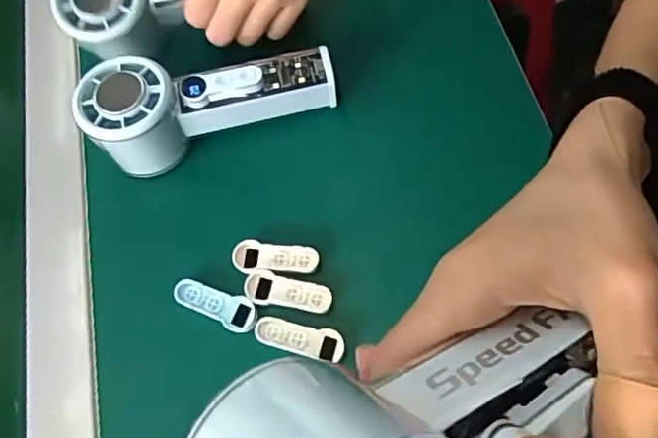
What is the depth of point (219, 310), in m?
0.345
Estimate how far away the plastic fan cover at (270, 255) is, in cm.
35.5
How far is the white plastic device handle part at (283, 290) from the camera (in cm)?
34.6
